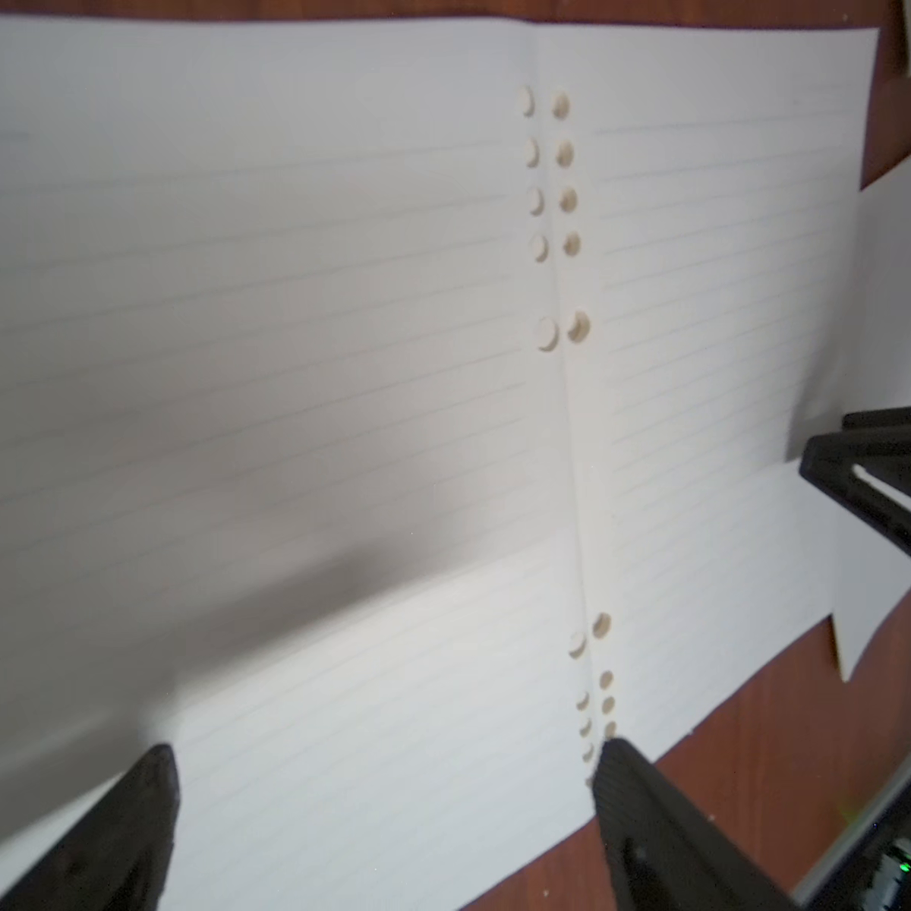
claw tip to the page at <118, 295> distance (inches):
3.6
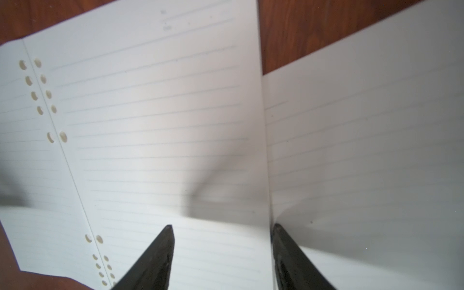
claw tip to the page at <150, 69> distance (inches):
3.8
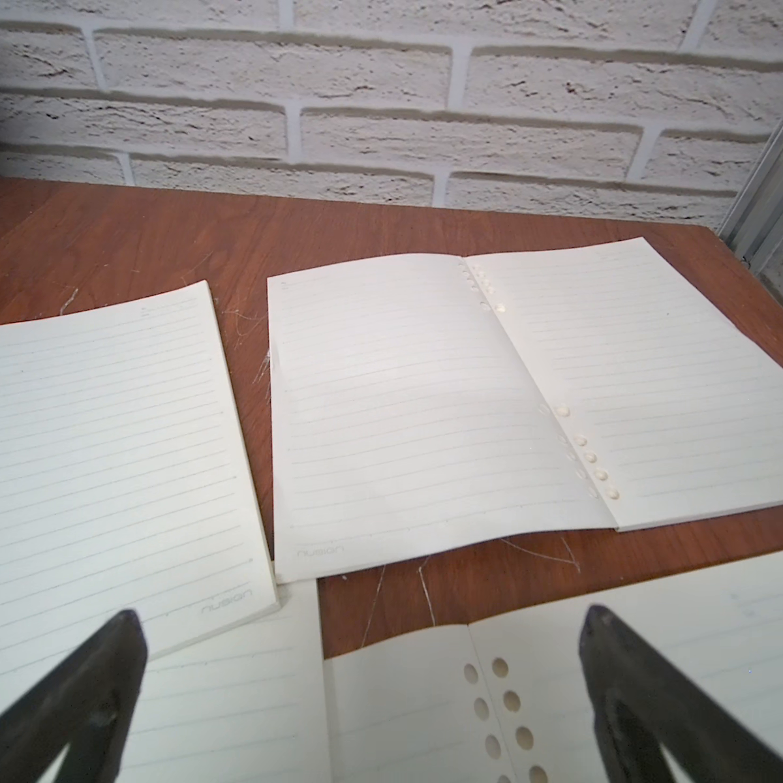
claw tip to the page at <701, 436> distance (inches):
8.3
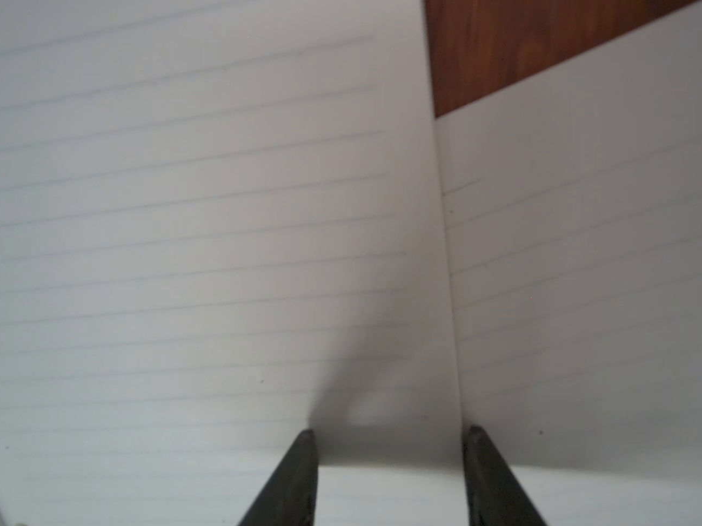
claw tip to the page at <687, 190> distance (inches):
3.4
